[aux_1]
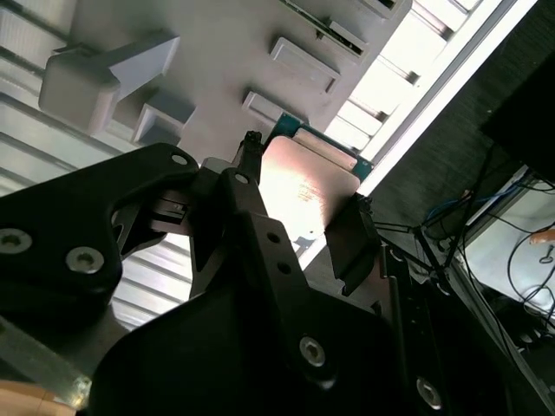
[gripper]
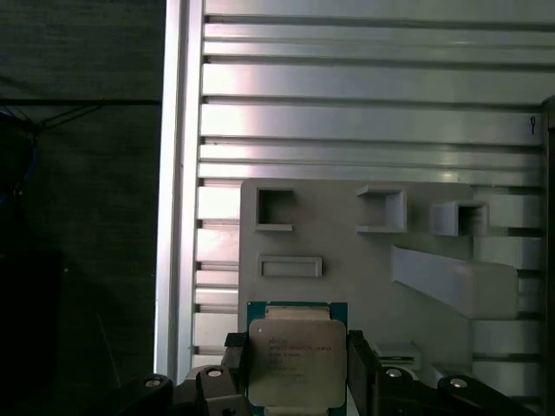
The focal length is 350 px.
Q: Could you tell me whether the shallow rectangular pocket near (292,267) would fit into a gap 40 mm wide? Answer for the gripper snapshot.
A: Yes.
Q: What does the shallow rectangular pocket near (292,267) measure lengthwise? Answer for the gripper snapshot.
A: close to 57 mm
